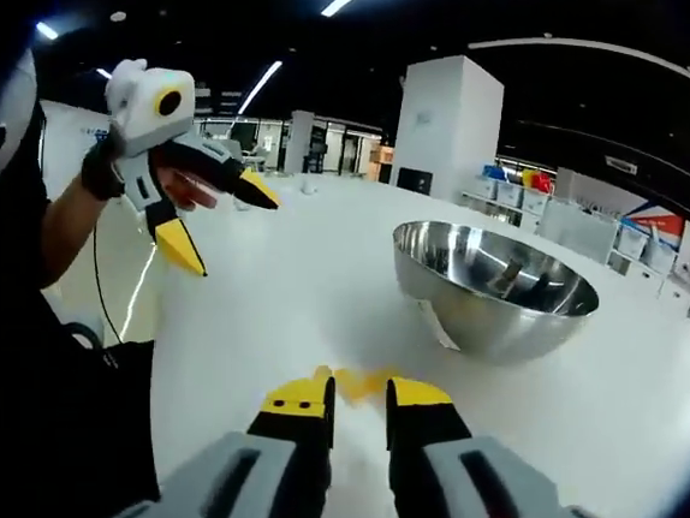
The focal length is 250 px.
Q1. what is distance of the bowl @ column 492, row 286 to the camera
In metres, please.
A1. The depth is 0.240 metres.

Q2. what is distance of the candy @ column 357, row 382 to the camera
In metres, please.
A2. The depth is 0.170 metres.

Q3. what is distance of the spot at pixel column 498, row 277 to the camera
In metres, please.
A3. The depth is 0.242 metres.

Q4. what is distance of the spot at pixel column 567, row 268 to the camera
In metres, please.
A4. The depth is 0.188 metres.

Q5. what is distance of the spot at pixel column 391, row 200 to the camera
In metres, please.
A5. The depth is 1.034 metres.

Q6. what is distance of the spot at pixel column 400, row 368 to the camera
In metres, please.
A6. The depth is 0.188 metres.

